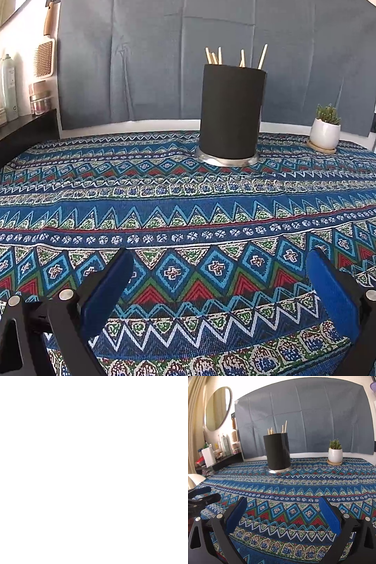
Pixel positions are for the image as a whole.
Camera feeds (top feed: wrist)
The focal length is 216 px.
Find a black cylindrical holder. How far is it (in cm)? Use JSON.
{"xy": [233, 113], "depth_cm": 31.6}
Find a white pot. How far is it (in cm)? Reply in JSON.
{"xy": [325, 130], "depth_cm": 46.0}
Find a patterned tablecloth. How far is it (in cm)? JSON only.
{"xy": [185, 206], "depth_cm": 24.4}
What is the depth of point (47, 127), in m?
0.45
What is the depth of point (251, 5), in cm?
44.6
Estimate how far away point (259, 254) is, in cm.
19.0
